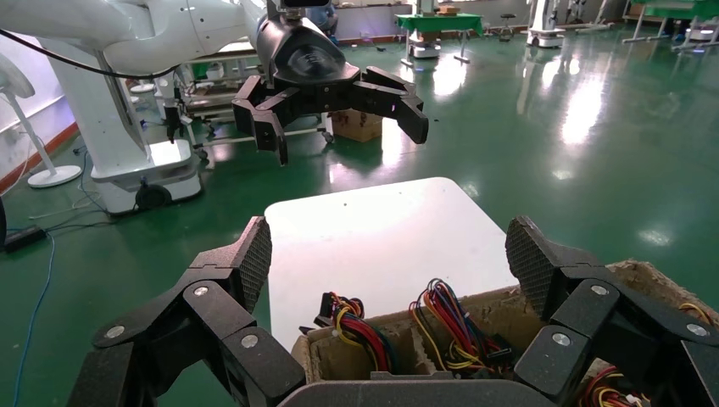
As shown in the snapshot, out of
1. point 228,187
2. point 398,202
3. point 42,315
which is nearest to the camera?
point 398,202

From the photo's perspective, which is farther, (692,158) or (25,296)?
(692,158)

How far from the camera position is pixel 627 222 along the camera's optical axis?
80.71 inches

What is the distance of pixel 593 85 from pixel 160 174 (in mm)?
4457

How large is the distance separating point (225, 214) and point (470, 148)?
189.9 centimetres

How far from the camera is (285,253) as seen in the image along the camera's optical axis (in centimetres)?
88.0

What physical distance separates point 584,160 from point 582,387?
280.6 cm

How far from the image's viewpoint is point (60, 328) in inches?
62.64

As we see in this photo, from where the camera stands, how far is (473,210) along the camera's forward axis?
3.298ft

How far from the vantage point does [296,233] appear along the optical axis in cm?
94.3

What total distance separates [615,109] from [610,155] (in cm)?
110.0

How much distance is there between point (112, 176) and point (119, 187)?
157mm

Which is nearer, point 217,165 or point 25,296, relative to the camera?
point 25,296

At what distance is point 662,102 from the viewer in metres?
3.628

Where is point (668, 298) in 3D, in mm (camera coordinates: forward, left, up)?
(384, -322, -96)

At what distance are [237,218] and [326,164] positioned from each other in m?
0.852

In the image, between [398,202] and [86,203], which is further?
[86,203]

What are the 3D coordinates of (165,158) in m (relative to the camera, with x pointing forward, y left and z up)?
(2.271, 1.211, 0.301)

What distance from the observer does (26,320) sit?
1.633m

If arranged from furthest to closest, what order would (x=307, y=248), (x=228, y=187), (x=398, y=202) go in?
(x=228, y=187), (x=398, y=202), (x=307, y=248)

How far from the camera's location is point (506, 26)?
21.232 ft

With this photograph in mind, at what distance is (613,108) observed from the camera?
140.32 inches

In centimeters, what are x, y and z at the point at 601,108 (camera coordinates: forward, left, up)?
(357.9, -234.0, 97.3)
